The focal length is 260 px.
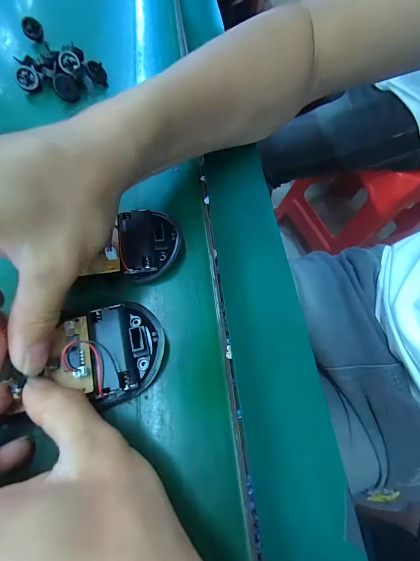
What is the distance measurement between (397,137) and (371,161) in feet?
0.204

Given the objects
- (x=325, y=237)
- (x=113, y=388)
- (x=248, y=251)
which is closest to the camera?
(x=113, y=388)

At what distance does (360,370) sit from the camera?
0.337 m

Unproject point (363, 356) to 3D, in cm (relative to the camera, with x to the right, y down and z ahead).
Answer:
(19.9, 9.9, 34.2)

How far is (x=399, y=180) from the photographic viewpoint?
2.185 ft

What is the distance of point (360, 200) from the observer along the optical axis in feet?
3.851

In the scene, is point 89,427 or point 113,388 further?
point 113,388

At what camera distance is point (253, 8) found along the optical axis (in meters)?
1.437

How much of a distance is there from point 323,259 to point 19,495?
0.463 m

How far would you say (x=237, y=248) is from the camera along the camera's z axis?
0.733 ft

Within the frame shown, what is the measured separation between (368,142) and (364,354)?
0.486 metres

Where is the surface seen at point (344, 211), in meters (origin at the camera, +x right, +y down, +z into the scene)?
(0.624, -0.317, 1.217)

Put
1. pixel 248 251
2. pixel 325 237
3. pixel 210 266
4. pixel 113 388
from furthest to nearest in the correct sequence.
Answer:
pixel 325 237
pixel 248 251
pixel 210 266
pixel 113 388

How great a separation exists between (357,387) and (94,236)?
35.6 cm

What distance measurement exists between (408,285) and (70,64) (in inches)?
17.24

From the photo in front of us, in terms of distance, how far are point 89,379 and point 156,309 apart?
0.182 feet

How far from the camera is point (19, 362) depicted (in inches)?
5.05

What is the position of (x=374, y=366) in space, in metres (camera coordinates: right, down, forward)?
(0.207, 0.108, 0.331)

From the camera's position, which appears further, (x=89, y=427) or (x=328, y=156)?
(x=328, y=156)

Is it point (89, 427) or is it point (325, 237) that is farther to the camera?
point (325, 237)

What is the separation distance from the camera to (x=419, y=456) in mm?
307

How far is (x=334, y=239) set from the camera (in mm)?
897

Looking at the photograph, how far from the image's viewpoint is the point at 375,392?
32.6 centimetres
